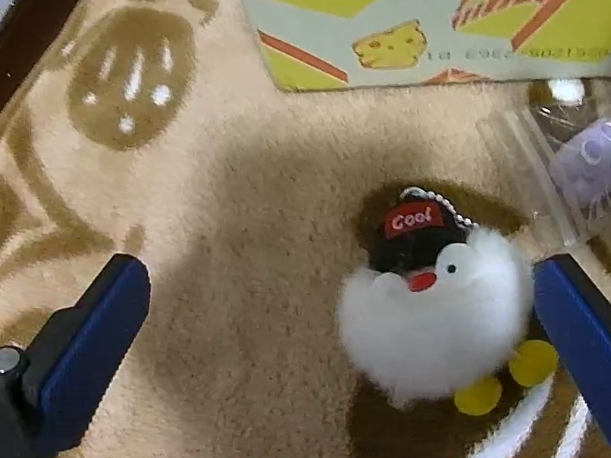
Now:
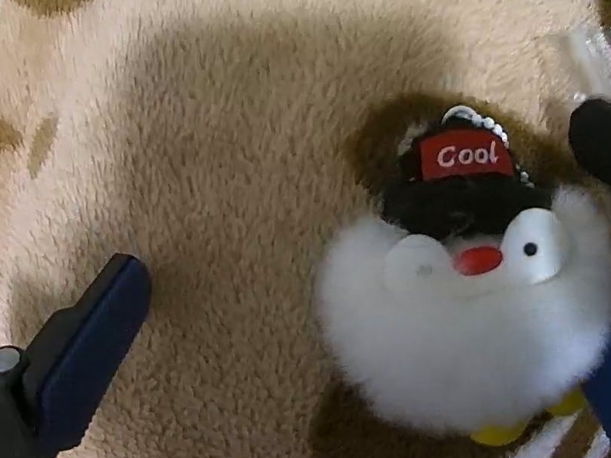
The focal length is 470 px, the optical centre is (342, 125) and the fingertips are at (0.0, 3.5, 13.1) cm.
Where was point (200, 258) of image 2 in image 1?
[260, 310]
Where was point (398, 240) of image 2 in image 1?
[375, 278]
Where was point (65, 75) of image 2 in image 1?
[144, 194]
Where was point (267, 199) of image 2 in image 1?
[303, 264]
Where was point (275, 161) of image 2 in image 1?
[305, 239]
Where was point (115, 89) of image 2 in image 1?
[187, 202]
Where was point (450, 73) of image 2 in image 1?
[417, 163]
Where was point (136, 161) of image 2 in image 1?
[210, 250]
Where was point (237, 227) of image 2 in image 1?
[284, 285]
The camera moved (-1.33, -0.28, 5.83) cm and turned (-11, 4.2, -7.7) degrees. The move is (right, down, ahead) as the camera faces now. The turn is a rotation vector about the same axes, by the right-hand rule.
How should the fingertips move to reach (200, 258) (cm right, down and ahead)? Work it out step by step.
Match in image 1: (260, 310)
Lens distortion: too large to triangulate
Depth: about 11.3 cm
Right of the camera: about -3.7 cm
Down from the camera: about 3.4 cm
Offset = (right, down, depth) - fingertips = (-3.7, 3.4, 11.3) - (0.0, 3.5, 13.1) = (-3.7, -0.1, -1.8) cm
Between the fingers? maybe
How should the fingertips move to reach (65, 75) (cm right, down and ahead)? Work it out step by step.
Match in image 1: (144, 194)
Lens distortion: too large to triangulate
Depth: about 14.0 cm
Right of the camera: about -9.5 cm
Down from the camera: about -1.7 cm
Offset = (right, down, depth) - fingertips = (-9.5, -1.7, 14.0) - (0.0, 3.5, 13.1) = (-9.5, -5.2, 0.9) cm
Between the fingers? no
